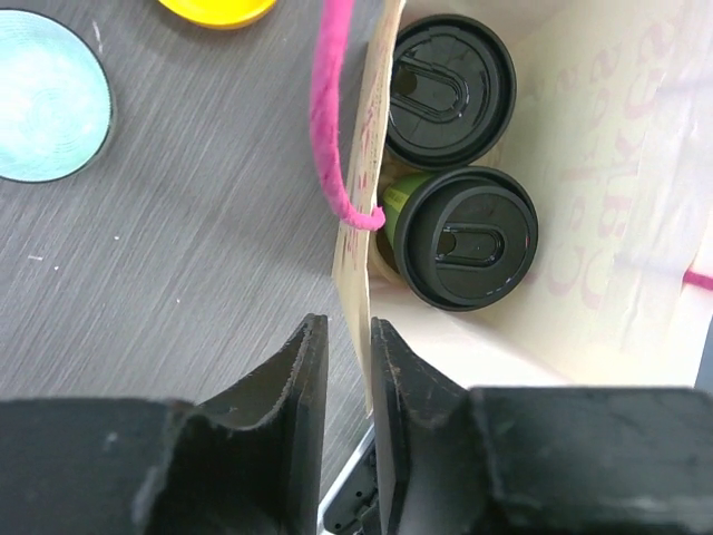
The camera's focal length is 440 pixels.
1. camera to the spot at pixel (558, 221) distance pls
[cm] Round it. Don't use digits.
twenty-five centimetres
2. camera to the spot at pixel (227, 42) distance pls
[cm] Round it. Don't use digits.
thirty-six centimetres
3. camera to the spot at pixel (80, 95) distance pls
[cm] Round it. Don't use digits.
thirty-three centimetres
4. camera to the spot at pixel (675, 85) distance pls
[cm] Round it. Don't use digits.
eighteen centimetres
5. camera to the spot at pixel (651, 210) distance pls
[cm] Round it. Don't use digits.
eighteen centimetres
